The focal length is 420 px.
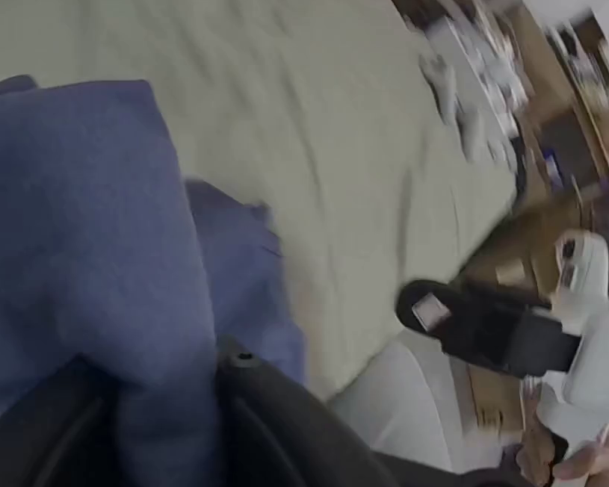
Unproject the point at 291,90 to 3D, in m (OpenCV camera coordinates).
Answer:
(-0.009, -0.155, 0.420)

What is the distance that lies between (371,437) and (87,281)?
33.8 cm

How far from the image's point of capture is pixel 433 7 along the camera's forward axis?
2.911 ft

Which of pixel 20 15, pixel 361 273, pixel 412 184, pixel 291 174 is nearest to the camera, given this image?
pixel 20 15

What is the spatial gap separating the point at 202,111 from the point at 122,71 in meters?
0.074

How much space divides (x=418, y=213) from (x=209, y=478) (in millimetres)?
500

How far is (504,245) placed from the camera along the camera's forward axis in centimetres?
152.6

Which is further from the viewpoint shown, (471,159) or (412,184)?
(471,159)

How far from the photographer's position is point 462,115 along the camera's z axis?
32.08 inches

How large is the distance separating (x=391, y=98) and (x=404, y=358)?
0.368 meters

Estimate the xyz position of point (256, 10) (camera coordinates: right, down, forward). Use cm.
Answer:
(-4.2, -25.5, 42.3)

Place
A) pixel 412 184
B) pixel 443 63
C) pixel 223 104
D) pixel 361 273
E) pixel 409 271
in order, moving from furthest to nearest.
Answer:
pixel 443 63, pixel 412 184, pixel 409 271, pixel 361 273, pixel 223 104

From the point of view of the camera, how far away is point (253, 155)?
1.157ft

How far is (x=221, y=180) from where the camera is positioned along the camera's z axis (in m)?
0.320

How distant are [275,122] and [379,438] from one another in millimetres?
303

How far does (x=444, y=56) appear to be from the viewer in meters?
0.865

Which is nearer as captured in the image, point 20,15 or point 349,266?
point 20,15

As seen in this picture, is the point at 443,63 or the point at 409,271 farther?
the point at 443,63

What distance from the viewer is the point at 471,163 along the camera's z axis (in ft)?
2.623

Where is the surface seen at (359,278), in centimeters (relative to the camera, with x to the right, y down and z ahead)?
(5.3, 3.5, 41.8)

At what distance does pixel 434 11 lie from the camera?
88.9cm

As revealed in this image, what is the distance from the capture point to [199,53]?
338 mm

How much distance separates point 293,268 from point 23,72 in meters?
0.254
